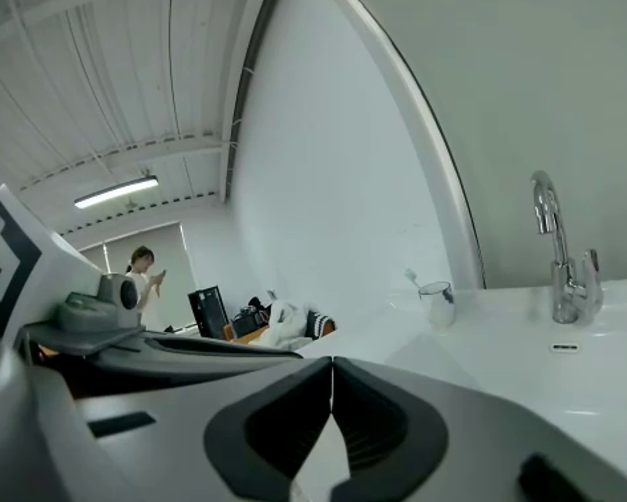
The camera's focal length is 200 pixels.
1. If you stretched a string from pixel (306, 298) straight to pixel (221, 166), how long would it be in millimetres? Number only.
2443
2. Which has more distance from the camera: pixel (287, 345) or pixel (176, 198)?
pixel (176, 198)
3. Depth estimate for the toothbrush, please. In millimetres, please. Number only.
390
